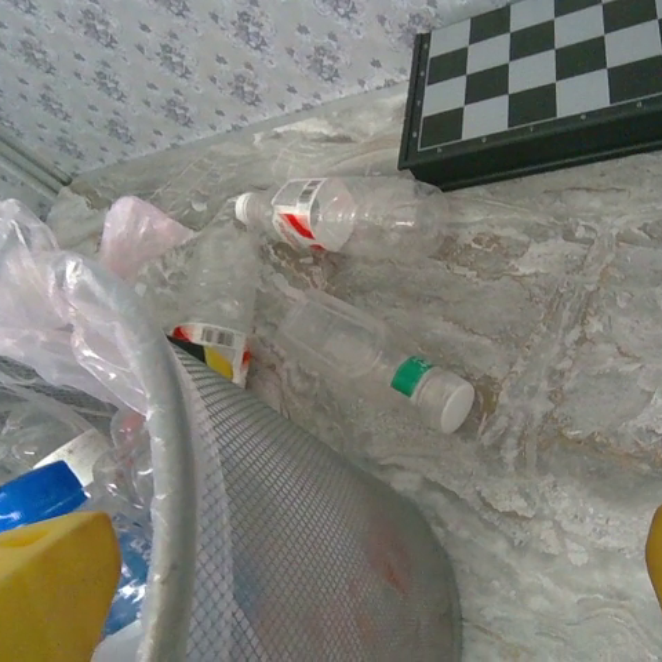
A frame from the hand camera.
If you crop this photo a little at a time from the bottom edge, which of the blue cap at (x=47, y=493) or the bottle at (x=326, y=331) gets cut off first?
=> the blue cap
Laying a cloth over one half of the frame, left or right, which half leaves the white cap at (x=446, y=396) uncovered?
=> left
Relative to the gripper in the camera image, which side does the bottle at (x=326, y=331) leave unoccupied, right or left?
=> right
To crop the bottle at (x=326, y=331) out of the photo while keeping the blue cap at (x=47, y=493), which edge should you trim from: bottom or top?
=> top
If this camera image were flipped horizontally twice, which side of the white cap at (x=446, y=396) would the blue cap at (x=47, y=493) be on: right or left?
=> left
